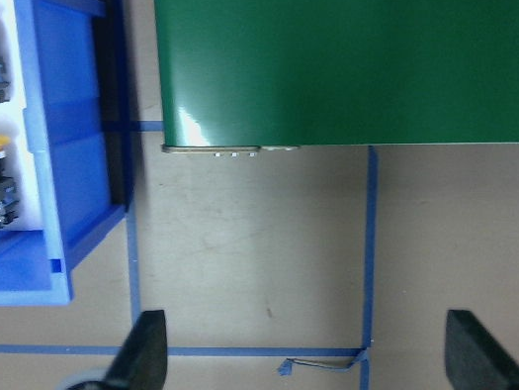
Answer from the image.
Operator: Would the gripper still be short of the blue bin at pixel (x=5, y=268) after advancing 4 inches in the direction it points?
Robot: Yep.
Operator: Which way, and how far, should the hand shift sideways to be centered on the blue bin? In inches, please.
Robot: 8.8 to the left
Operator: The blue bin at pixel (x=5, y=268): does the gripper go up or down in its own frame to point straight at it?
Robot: down
